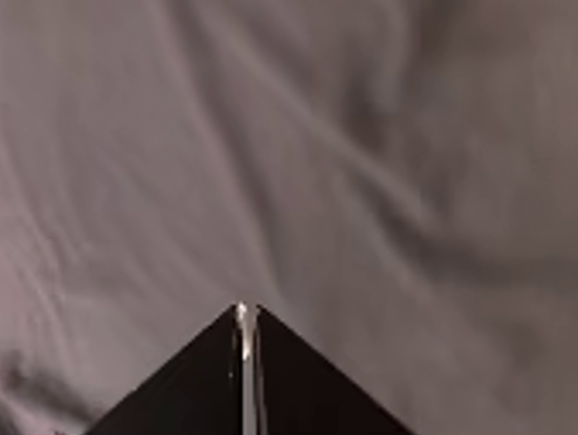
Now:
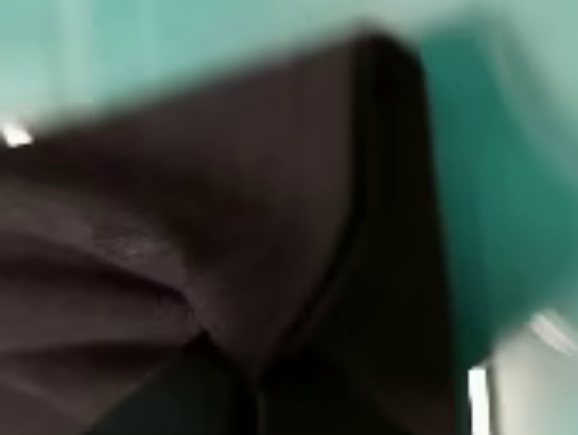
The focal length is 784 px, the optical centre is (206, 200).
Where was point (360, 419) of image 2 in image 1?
on the gripper
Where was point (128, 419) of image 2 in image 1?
on the gripper
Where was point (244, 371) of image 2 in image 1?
on the gripper
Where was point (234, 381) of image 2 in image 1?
on the gripper
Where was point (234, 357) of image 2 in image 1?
on the gripper
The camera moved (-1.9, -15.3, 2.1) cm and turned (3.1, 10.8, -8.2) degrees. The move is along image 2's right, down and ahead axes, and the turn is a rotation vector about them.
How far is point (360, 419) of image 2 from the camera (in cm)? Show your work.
Match in image 1: it moves with the camera, so can't triangulate
Estimated depth ~ 11.2 cm
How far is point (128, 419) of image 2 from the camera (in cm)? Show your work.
Match in image 1: it moves with the camera, so can't triangulate
Estimated depth ~ 11.3 cm
